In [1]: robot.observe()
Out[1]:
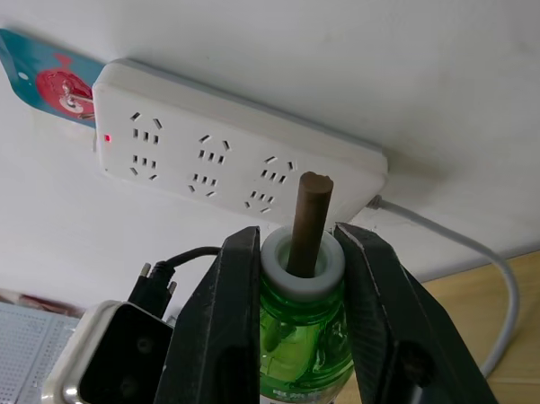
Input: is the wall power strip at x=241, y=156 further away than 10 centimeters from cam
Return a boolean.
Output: True
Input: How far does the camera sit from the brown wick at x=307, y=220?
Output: Estimated at 7.7 centimeters.
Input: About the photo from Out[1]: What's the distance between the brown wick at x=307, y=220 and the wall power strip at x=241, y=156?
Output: Roughly 14.7 centimeters in a straight line.
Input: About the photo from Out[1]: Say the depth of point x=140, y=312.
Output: 15.1 centimeters, roughly.
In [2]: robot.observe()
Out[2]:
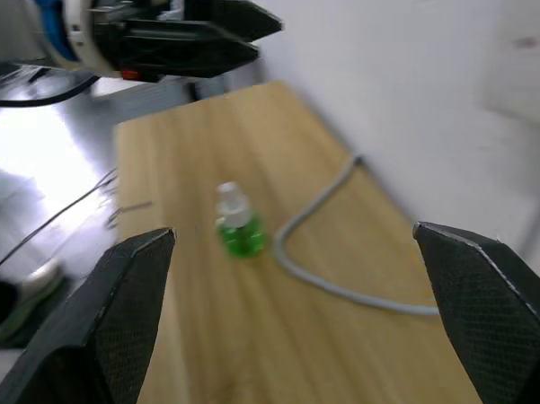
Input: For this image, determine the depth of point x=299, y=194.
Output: About 41.3 centimeters.
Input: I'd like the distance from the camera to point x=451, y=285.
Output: Around 8.5 centimeters.
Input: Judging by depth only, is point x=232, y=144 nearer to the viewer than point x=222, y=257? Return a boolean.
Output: False
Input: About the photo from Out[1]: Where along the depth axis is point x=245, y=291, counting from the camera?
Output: Roughly 6.9 centimeters from the viewpoint.
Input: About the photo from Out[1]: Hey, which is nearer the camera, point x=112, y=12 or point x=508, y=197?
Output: That would be point x=112, y=12.
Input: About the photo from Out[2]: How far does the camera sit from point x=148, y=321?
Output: It's roughly 7.8 centimeters from the lens.
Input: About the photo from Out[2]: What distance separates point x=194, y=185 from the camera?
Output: Close to 45.8 centimeters.
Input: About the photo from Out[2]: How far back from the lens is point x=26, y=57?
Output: 23.0 centimeters from the camera.
